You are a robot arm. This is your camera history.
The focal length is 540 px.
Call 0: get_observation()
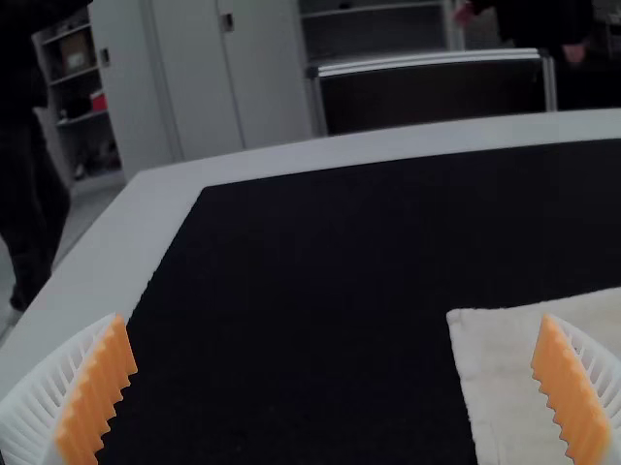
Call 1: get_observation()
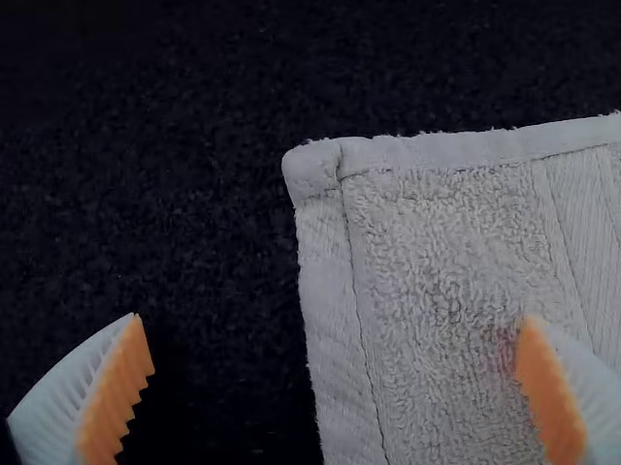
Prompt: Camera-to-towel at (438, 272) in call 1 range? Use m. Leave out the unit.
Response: 0.116

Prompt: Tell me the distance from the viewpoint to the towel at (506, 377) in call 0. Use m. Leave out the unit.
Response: 0.379

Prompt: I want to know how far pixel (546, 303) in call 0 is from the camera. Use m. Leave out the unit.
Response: 0.455

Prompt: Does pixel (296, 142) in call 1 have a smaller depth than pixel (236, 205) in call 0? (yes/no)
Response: Yes.

